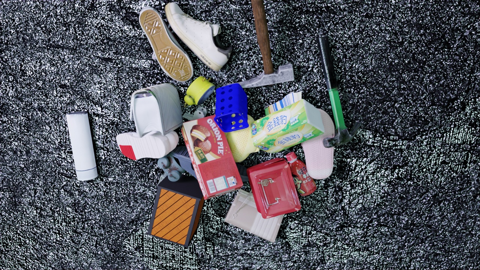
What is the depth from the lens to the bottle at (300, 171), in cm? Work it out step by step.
Opposite edges: (289, 152), (309, 194)
True size parallel to the image plane ≈ 14.7 cm
Size in the image = sqrt((309 - 289)^2 + (194 - 152)^2) = 47 px
Focal length ≈ 340 px
Depth = focal length * true size / size in the image = 340 * 14.7 / 47 = 106.3 cm
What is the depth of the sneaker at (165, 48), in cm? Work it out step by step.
Opposite edges: (141, 10), (188, 80)
True size parallel to the image plane ≈ 25.5 cm
Size in the image = sqrt((188 - 141)^2 + (80 - 10)^2) = 84 px
Depth = focal length * true size / size in the image = 340 * 25.5 / 84 = 103.2 cm
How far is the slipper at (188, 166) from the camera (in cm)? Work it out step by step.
Opposite edges: (172, 155), (248, 180)
True size parallel to the image plane ≈ 25.8 cm
Size in the image = sqrt((248 - 172)^2 + (180 - 155)^2) = 80 px
Depth = focal length * true size / size in the image = 340 * 25.8 / 80 = 109.7 cm
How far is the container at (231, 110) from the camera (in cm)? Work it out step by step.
Opposite edges: (231, 84), (231, 131)
True size parallel to the image plane ≈ 14.2 cm
Size in the image = 131 - 84 = 47 px
Depth = focal length * true size / size in the image = 340 * 14.2 / 47 = 102.7 cm
